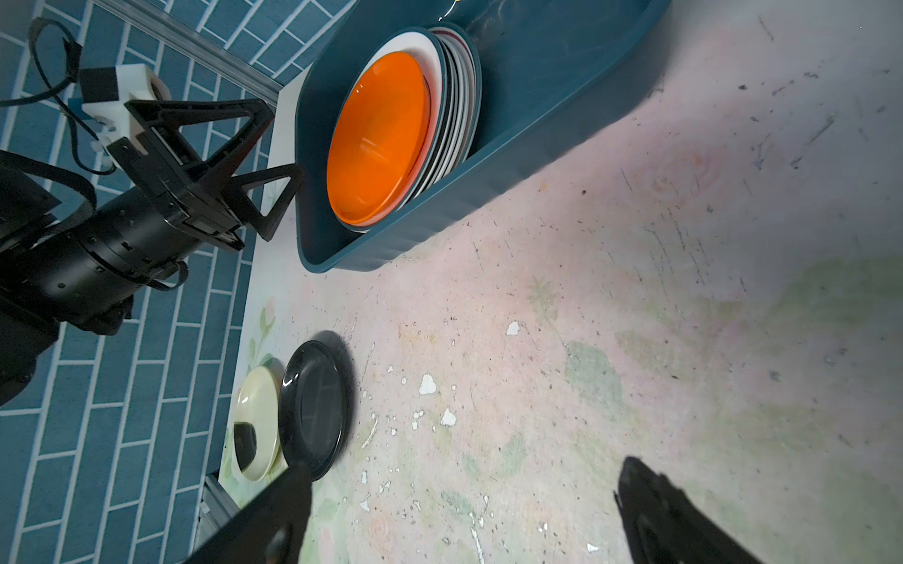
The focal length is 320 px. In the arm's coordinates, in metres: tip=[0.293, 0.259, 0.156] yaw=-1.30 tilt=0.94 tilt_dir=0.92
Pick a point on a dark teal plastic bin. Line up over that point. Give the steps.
Dark teal plastic bin: pixel (572, 57)
Where the gripper would land: (598, 421)
Offset right in the image ≈ 0.011 m (measured in the arm's xy plane; from this camera angle, the point appears left of the landing spot)
Offset up in the image ≈ 0.249 m
Image right, in the arm's axes = (cos(yaw), sin(yaw)) = (cos(-1.30), sin(-1.30)) = (0.267, -0.964)
Image up, in the arm's axes = (-sin(yaw), cos(yaw)) = (0.964, 0.267)
Move = offset right × image right + offset up × image up = 0.011 × (0.267, -0.964) + 0.249 × (0.964, 0.267) = (0.243, 0.056) m
New position = tip + move = (0.293, 0.259) + (0.243, 0.056) = (0.536, 0.315) m
Length of the move = √(0.243² + 0.056²) = 0.249 m
Lined up to begin with (within 0.02 m)? 0.249 ≥ 0.02, so no
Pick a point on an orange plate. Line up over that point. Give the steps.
Orange plate: pixel (384, 120)
Where the gripper would land: (598, 421)
Offset right in the image ≈ -0.155 m
Offset up in the image ≈ 0.254 m
Image right, in the arm's axes = (cos(yaw), sin(yaw)) = (cos(-1.30), sin(-1.30)) = (0.267, -0.964)
Image up, in the arm's axes = (-sin(yaw), cos(yaw)) = (0.964, 0.267)
Move = offset right × image right + offset up × image up = -0.155 × (0.267, -0.964) + 0.254 × (0.964, 0.267) = (0.203, 0.217) m
New position = tip + move = (0.293, 0.259) + (0.203, 0.217) = (0.496, 0.476) m
Length of the move = √(0.203² + 0.217²) = 0.297 m
Lined up to begin with (within 0.02 m)? 0.297 ≥ 0.02, so no
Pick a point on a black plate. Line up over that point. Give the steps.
Black plate: pixel (315, 390)
Where the gripper would land: (598, 421)
Offset right in the image ≈ -0.327 m
Offset up in the image ≈ 0.011 m
Image right, in the arm's axes = (cos(yaw), sin(yaw)) = (cos(-1.30), sin(-1.30)) = (0.267, -0.964)
Image up, in the arm's axes = (-sin(yaw), cos(yaw)) = (0.964, 0.267)
Move = offset right × image right + offset up × image up = -0.327 × (0.267, -0.964) + 0.011 × (0.964, 0.267) = (-0.077, 0.318) m
New position = tip + move = (0.293, 0.259) + (-0.077, 0.318) = (0.216, 0.577) m
Length of the move = √((-0.077)² + 0.318²) = 0.327 m
Lined up to begin with (within 0.02 m)? 0.327 ≥ 0.02, so no
